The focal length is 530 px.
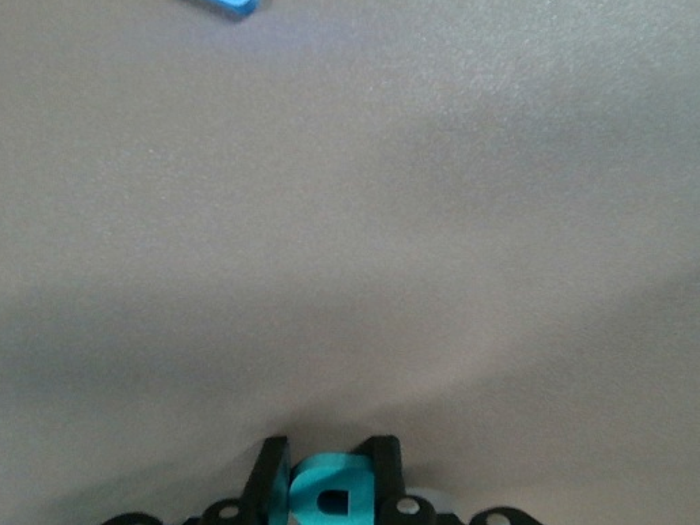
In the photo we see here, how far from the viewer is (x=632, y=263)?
0.476 ft

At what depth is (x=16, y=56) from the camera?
0.472 ft

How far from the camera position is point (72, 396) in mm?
158

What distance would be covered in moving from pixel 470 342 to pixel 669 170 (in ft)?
0.236

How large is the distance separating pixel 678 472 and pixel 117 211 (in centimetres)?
18.2

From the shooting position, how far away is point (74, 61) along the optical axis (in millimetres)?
144

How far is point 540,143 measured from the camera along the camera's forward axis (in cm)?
14.1

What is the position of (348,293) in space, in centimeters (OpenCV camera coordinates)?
(0.0, 0.9, 15.0)

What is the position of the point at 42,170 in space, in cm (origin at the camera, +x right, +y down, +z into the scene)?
(-8.5, -2.6, 14.8)

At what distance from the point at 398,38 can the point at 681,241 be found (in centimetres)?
9.6

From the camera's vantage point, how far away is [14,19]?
0.143 metres

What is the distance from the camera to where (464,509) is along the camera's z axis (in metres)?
0.159

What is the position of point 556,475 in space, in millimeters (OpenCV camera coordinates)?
(63, 65, 156)

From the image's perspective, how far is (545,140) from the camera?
14.1 centimetres

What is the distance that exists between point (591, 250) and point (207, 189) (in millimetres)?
109

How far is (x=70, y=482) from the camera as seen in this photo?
16.3 cm

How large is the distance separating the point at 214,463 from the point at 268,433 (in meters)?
0.020
